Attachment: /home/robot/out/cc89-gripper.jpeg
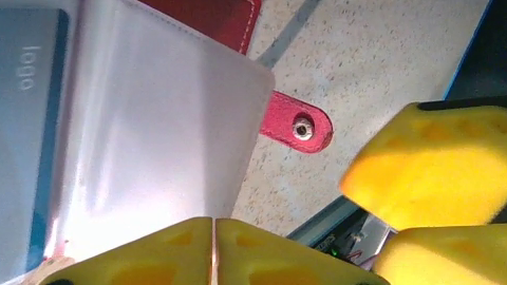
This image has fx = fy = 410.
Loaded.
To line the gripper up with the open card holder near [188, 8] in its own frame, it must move 3 centimetres up.
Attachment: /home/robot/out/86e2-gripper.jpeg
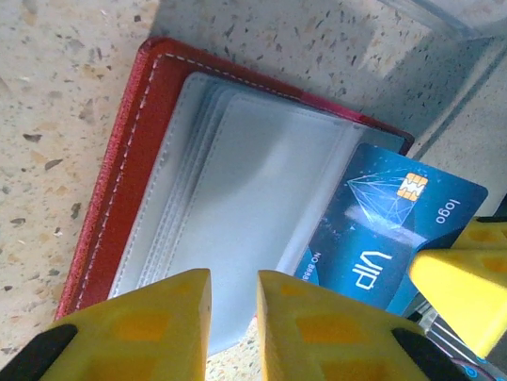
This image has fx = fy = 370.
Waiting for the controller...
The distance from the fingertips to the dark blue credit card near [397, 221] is 9 centimetres.
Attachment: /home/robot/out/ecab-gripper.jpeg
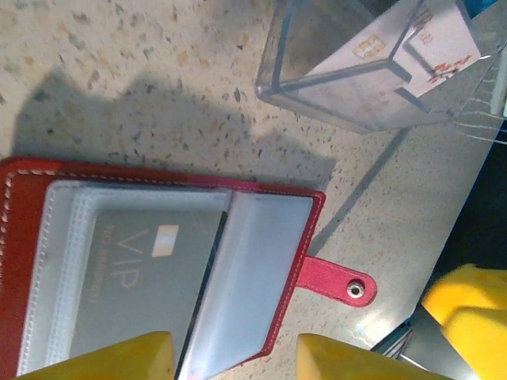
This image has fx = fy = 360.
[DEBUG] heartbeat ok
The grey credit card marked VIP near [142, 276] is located 4 centimetres from the end effector's fingertips.
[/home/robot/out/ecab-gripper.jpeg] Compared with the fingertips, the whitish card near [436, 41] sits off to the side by 8 centimetres to the right.
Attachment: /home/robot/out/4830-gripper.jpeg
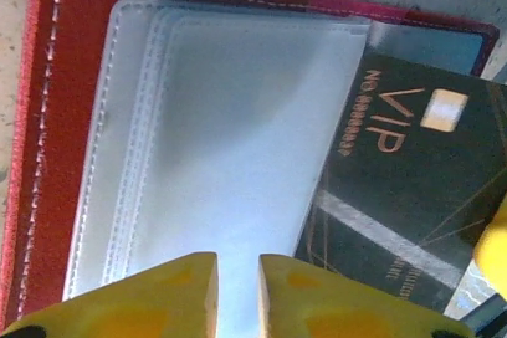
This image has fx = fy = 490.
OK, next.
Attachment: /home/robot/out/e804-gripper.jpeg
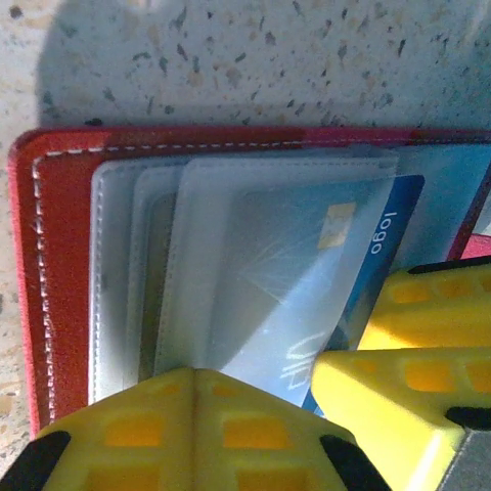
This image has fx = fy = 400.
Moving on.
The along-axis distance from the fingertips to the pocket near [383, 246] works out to 4 centimetres.
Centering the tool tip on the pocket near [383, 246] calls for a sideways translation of 6 centimetres to the right.
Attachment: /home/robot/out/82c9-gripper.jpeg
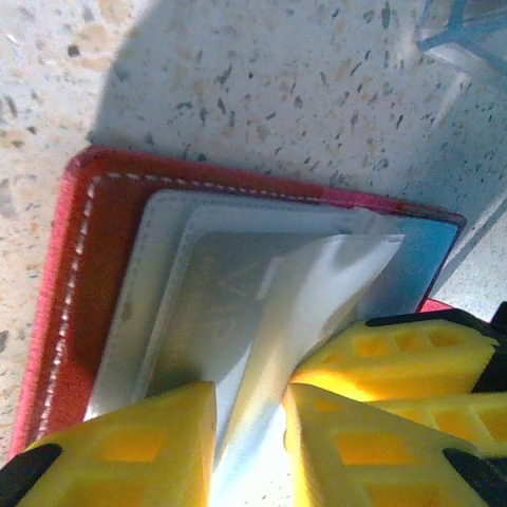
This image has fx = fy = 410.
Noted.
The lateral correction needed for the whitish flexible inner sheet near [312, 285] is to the right.
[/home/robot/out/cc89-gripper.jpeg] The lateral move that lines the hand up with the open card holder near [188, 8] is 1 centimetre to the left.
